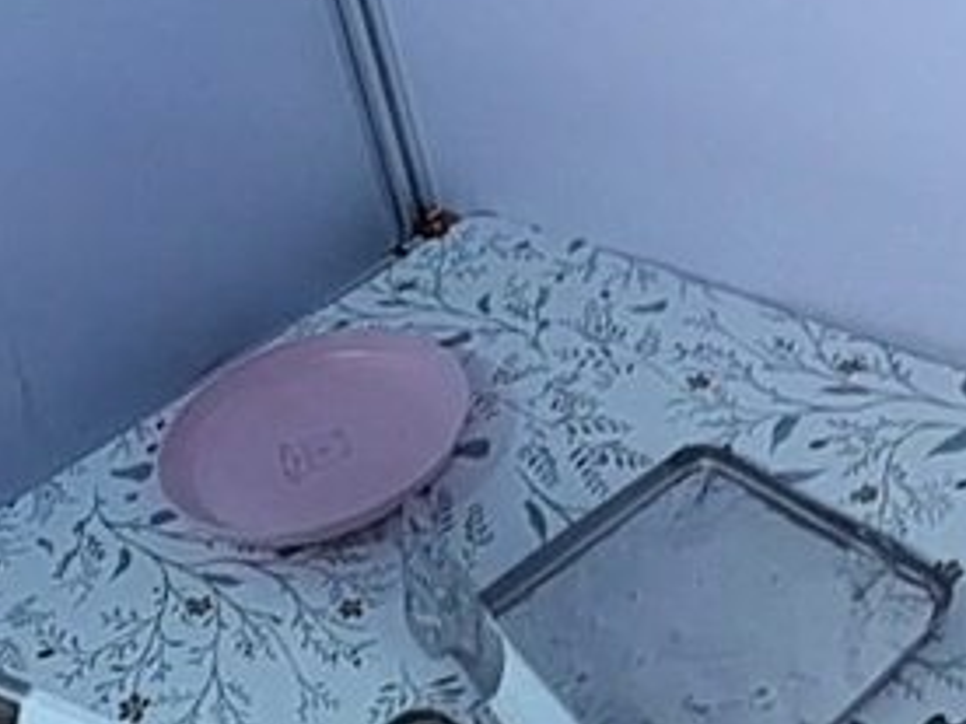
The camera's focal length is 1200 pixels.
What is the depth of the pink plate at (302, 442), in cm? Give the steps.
True size ≈ 19.6 cm
Opposite edges: (166, 488), (468, 387)
Apparent size = sqrt((468 - 166)^2 + (488 - 387)^2) = 318 px
Depth = focal length * true size / apparent size = 1200 * 19.6 / 318 = 74.0 cm
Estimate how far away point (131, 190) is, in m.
0.851
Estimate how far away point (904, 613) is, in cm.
49.7
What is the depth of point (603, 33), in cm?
75.3
